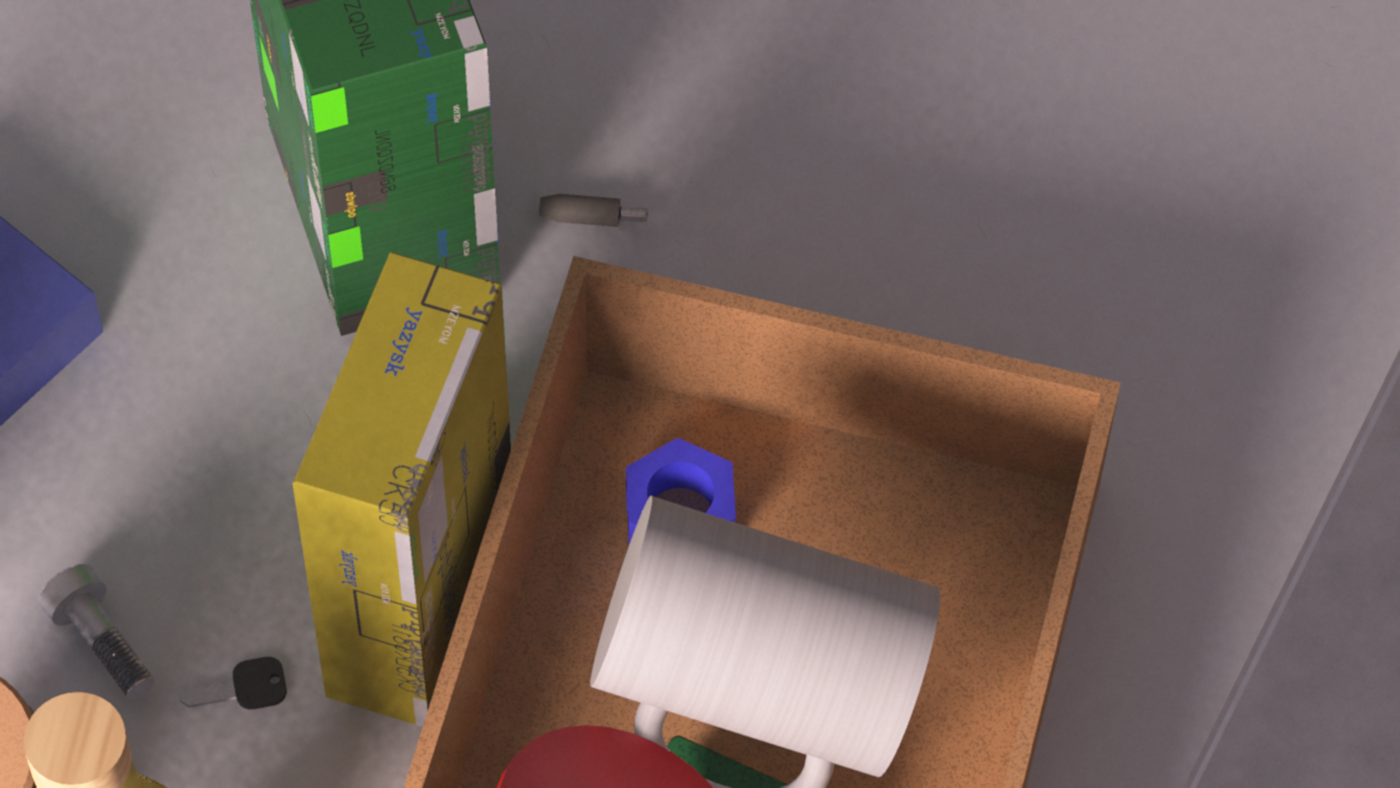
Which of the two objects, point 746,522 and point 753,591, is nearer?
point 753,591

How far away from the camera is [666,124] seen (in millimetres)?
1652

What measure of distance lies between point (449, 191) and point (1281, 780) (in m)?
0.943

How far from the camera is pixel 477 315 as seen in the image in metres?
1.418

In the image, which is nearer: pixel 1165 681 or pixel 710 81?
pixel 1165 681

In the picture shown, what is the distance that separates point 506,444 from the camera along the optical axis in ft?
4.974

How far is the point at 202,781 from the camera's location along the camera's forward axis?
4.981ft

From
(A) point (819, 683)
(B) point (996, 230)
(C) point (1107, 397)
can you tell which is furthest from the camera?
(B) point (996, 230)

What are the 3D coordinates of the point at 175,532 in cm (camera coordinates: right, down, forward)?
(-19.1, 5.0, 156.5)

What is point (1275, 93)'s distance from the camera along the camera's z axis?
5.452 ft

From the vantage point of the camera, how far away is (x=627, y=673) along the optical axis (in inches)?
55.97

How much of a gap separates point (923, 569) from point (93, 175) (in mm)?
354

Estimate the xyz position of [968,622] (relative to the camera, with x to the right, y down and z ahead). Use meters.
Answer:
(0.097, 0.082, 1.548)

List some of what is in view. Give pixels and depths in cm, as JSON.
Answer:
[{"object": "box", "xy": [381, 136], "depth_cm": 149.5}, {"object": "plug", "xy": [589, 210], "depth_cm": 162.1}]

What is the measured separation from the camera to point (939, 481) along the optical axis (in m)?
1.576

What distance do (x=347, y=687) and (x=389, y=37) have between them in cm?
23.2

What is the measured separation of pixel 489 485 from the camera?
1.507 metres

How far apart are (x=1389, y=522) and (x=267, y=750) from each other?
1.048 m
